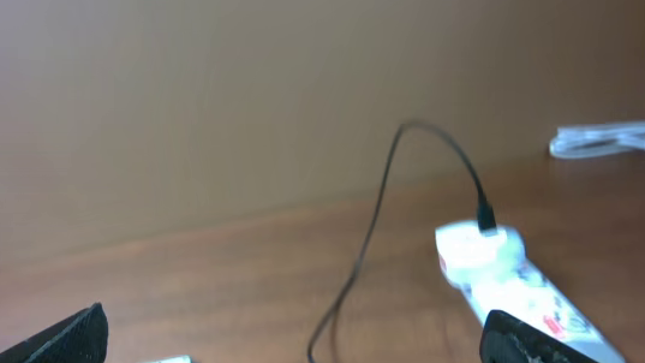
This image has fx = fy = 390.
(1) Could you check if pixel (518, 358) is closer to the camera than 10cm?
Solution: yes
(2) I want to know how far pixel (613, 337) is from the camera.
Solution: 30.4cm
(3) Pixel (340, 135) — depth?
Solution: 60.6cm
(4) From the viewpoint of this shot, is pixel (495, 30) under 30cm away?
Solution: no
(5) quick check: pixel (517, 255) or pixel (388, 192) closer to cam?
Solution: pixel (517, 255)
